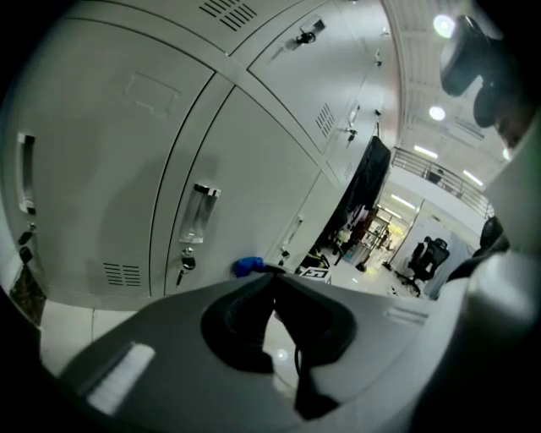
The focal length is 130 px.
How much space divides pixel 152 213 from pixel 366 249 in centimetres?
180.0

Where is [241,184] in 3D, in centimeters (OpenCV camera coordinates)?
(-5.1, -5.2, 21.0)

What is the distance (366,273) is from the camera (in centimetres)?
127.6

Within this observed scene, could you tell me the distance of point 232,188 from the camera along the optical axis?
203 millimetres

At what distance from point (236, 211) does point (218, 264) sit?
0.139 meters

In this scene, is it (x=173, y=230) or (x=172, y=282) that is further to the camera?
(x=172, y=282)

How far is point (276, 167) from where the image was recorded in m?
0.238

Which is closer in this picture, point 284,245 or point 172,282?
point 172,282

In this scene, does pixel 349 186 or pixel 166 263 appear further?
pixel 349 186

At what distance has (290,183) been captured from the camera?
0.285 meters

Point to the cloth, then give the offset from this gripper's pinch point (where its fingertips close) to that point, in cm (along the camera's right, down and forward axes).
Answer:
[248, 265], offset (-6.5, 7.1, 18.8)

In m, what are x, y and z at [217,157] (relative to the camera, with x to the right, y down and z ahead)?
(-0.076, -0.082, 0.164)

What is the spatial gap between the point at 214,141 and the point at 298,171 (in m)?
0.193

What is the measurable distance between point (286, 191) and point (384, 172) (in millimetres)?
1372

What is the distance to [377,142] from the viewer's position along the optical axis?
1005 mm

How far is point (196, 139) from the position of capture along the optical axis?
5.28 inches

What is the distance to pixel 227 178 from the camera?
0.621 ft

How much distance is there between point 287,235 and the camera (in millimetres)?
396
